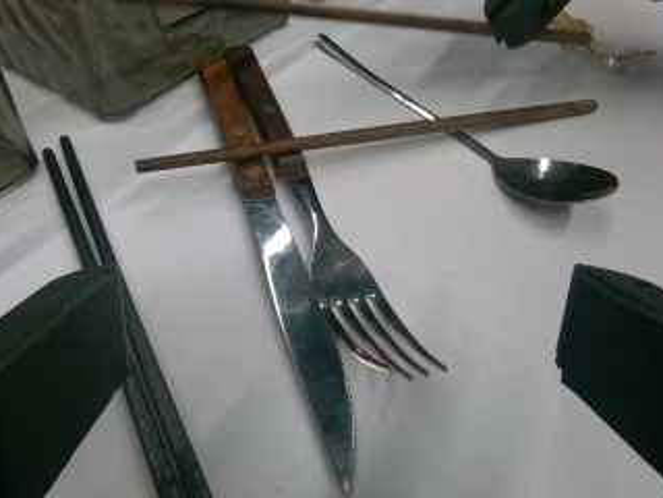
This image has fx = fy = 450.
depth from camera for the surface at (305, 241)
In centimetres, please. 17.3 centimetres
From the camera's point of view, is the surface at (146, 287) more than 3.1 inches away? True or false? true
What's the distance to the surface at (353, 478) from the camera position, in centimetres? 12.1 centimetres
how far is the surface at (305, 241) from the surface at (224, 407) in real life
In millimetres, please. 69 millimetres
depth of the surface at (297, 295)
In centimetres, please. 15.2 centimetres
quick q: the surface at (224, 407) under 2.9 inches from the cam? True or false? false
